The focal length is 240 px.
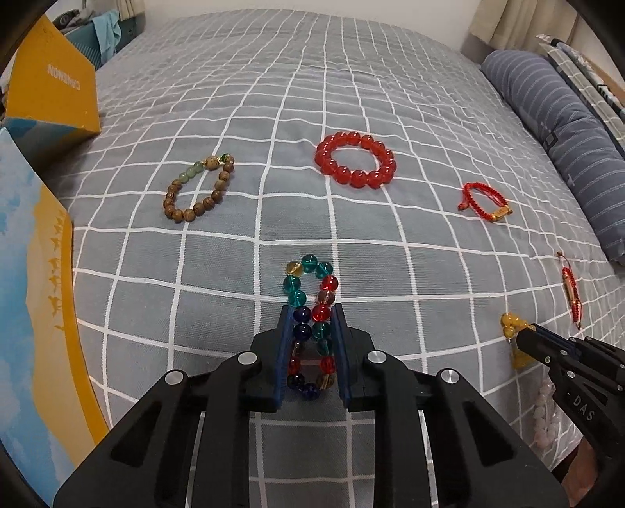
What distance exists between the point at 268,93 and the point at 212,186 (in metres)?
0.181

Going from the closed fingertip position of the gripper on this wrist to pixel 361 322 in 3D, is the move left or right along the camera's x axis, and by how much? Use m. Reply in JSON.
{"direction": "right", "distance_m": 0.030}

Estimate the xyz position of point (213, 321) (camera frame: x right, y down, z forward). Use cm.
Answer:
(-5.3, 3.6, 12.2)

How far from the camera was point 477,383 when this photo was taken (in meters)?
0.117

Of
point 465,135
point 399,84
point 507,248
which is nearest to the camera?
point 507,248

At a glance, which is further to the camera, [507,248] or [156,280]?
[507,248]

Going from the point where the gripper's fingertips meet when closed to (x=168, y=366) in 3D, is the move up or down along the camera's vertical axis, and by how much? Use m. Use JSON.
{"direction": "down", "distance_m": 0.025}

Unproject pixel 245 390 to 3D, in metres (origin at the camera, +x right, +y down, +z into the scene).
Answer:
(-0.020, 0.041, 0.063)

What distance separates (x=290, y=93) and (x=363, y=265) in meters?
0.250

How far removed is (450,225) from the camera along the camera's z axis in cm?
17.1

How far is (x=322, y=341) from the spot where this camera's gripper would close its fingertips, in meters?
0.022

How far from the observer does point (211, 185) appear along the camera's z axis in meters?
0.163

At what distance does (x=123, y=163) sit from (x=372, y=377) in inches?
10.25

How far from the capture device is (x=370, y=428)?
0.105 m

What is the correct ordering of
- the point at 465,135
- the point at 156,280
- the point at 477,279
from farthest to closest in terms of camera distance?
1. the point at 465,135
2. the point at 477,279
3. the point at 156,280

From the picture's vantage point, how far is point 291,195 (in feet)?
0.546

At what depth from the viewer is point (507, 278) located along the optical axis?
157mm

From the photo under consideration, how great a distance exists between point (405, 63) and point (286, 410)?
29.45 inches

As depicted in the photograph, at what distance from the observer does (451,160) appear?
0.225m

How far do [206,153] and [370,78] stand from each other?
346mm

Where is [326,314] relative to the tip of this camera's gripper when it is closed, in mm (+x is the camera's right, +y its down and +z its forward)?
(8, -6, -13)

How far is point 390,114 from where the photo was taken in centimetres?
26.4

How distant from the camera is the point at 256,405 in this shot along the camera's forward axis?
0.062 m

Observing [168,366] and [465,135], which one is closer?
[168,366]

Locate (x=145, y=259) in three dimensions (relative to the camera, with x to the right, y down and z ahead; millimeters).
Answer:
(-106, 2, 129)

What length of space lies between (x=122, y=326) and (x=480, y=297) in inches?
9.58

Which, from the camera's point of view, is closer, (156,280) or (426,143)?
(156,280)
